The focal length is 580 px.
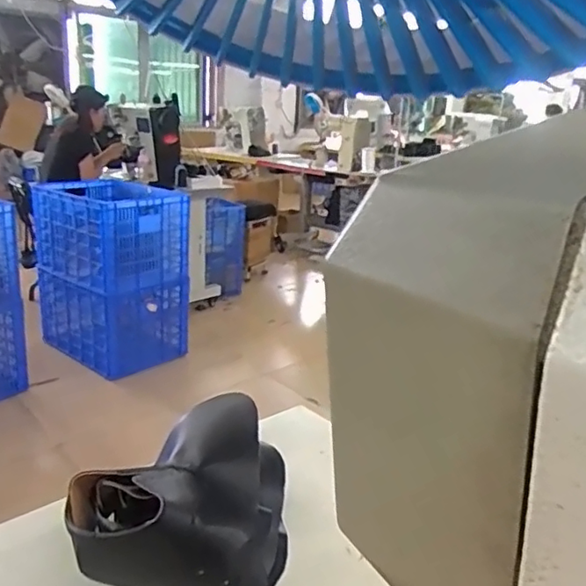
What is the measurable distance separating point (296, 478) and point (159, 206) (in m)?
2.012

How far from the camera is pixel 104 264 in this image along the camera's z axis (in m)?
2.502

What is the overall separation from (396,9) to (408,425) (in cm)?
9.8

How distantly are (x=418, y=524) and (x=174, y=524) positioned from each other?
1.162 ft

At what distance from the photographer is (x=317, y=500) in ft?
2.151

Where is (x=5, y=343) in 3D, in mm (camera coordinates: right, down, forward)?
(-1180, 206, 2307)

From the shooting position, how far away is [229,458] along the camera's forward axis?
55.9cm

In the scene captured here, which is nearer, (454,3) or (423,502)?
(454,3)

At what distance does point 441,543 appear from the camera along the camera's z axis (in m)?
0.154

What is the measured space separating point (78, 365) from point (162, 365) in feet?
1.293

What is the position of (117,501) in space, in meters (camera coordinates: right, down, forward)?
(-0.162, 0.191, 0.523)

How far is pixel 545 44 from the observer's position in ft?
0.446

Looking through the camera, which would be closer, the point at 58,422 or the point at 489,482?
the point at 489,482

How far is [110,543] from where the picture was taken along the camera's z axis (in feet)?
1.494

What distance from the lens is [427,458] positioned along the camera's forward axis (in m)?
0.144

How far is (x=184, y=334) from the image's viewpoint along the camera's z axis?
8.989 feet

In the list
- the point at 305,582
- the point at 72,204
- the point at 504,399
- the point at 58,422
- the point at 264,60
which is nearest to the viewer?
the point at 504,399

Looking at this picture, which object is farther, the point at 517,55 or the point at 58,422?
the point at 58,422

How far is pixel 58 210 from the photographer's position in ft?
8.062

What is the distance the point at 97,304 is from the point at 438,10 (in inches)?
104.36

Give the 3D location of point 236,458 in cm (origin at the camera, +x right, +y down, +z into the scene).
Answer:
(-5.5, 16.0, 56.0)

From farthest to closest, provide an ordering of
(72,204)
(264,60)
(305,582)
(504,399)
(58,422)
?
1. (72,204)
2. (58,422)
3. (305,582)
4. (264,60)
5. (504,399)

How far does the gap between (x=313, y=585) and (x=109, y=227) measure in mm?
2101
